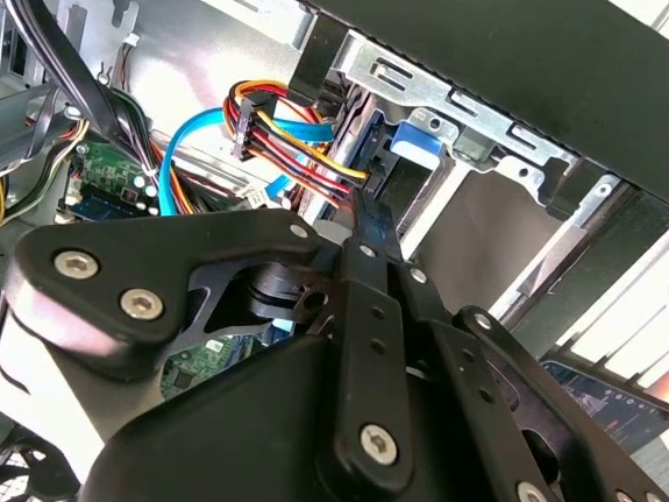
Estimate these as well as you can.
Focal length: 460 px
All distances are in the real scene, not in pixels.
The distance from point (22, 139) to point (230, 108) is 5.8in.
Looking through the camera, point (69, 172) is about 12.4in away.
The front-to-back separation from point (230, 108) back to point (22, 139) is 2.9in.
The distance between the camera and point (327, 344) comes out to 3.6in.
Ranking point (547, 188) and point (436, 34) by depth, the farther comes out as point (547, 188).
